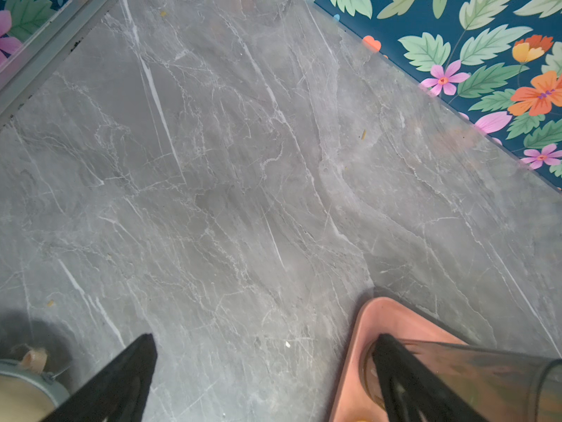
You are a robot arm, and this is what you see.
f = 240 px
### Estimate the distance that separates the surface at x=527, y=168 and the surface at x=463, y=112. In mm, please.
162 mm

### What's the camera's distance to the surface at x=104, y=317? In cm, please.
18.0 cm

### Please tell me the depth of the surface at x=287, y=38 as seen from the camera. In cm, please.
31.9 cm

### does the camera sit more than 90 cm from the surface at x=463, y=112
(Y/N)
N

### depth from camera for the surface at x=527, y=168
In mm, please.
452 mm

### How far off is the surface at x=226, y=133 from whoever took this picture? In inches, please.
10.0 in

